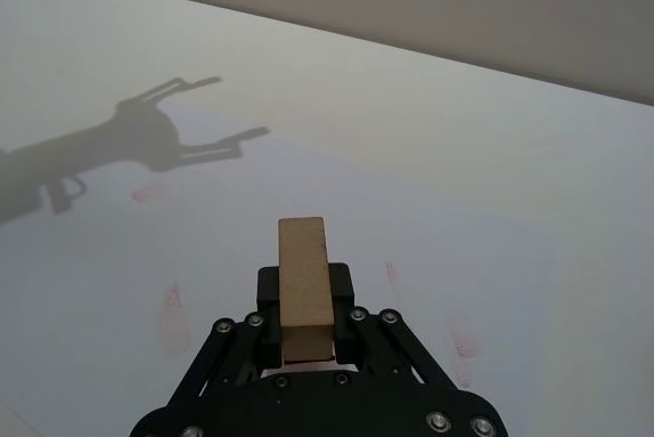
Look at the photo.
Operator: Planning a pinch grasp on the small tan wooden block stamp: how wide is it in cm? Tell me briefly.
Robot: Somewhere near 1.9 centimeters.
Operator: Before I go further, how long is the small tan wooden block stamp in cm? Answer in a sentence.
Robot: It's about 5.1 centimeters long.
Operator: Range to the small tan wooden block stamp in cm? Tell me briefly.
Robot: 16.0 centimeters, roughly.
